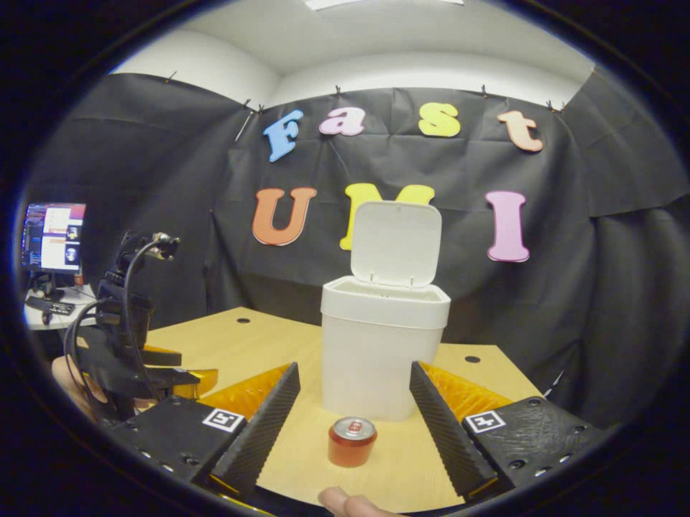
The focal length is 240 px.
How far back from the lens is the spot at pixel (375, 128)? Answer: approx. 36.0 inches
Which object lies further away from the lens, the spot at pixel (206, 167) or the spot at pixel (525, 396)? Answer: the spot at pixel (206, 167)
The spot at pixel (383, 325) nearer to the lens than the spot at pixel (219, 294)? (Y/N) Answer: Y
Quick sanity check: the spot at pixel (349, 390) more than 30 inches out from the camera? (Y/N) Answer: N
does the spot at pixel (440, 159) exceed 50 inches in distance from the camera
(Y/N) Answer: N
